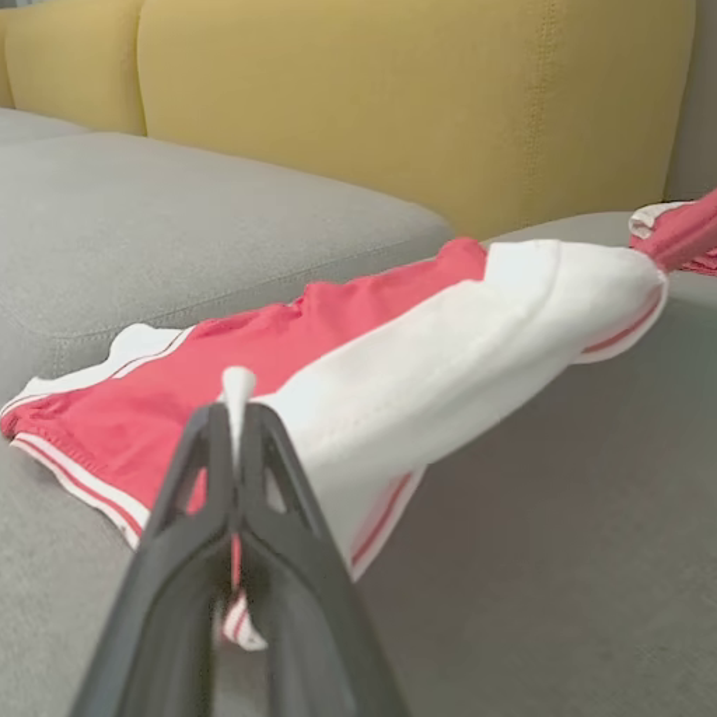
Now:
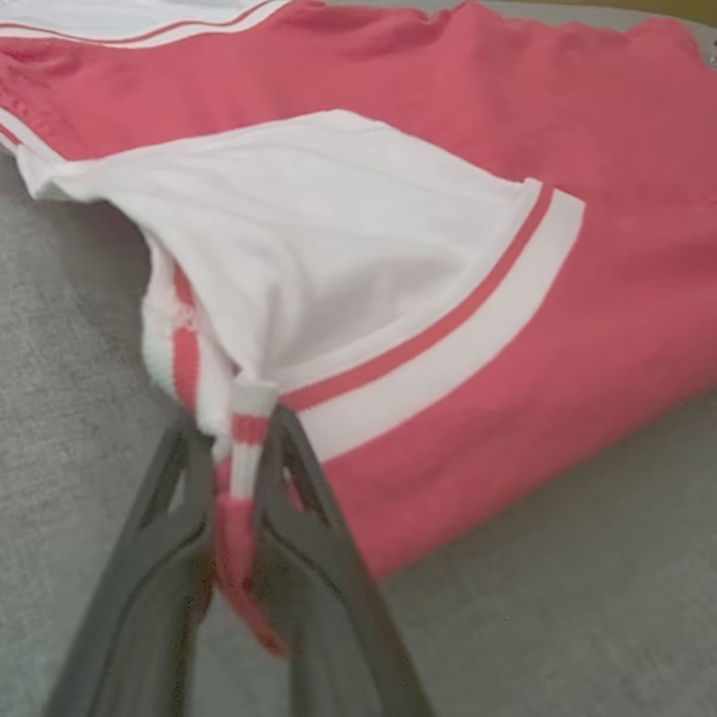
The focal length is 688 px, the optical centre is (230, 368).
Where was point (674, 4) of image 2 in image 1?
[595, 196]
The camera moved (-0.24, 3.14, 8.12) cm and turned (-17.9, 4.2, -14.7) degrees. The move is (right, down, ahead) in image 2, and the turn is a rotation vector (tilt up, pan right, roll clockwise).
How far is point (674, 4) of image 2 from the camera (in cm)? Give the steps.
Same point in image 1: (595, 196)
Lens distortion: too large to triangulate
Depth by eye ≈ 69.9 cm
